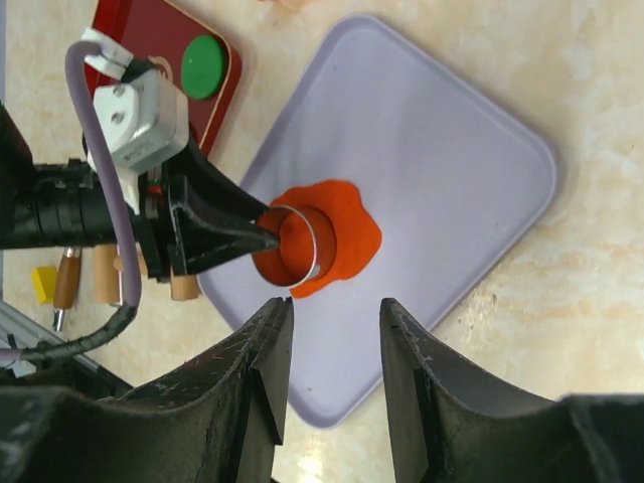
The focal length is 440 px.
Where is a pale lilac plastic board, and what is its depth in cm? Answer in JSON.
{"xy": [384, 125], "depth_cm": 34.5}
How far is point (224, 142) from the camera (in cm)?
44.0
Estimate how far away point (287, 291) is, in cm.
40.9
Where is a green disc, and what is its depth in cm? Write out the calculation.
Location: (204, 59)
Edges: (202, 36), (202, 99)
Size in pixels = 99 - 36 = 63 px
Actual size ≈ 6.1 cm
Depth = focal length × actual size / size in pixels = 440 × 6.1 / 63 = 42.6 cm
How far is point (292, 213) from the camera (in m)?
0.390
